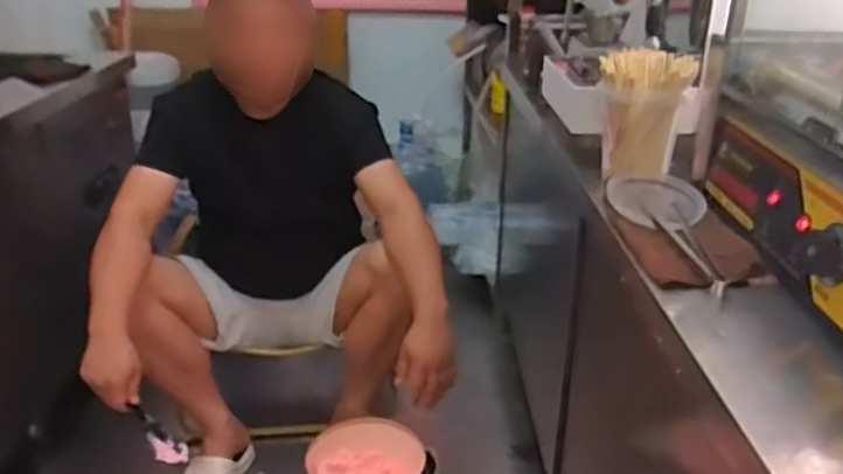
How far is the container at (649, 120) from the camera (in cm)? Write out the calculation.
Edge pixels: (648, 47), (648, 178)
Actual span ≈ 18.0 cm
Span in pixels = 178 - 47 = 131 px
Focal length ≈ 750 px
Depth = focal length × actual span / span in pixels = 750 × 18.0 / 131 = 103.1 cm
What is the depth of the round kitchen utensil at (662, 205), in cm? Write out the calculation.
Edge pixels: (609, 202), (706, 200)
Actual span ≈ 12.0 cm
Span in pixels = √((706 - 609)² + (202 - 200)²) = 97 px
Depth = focal length × actual span / span in pixels = 750 × 12.0 / 97 = 92.8 cm
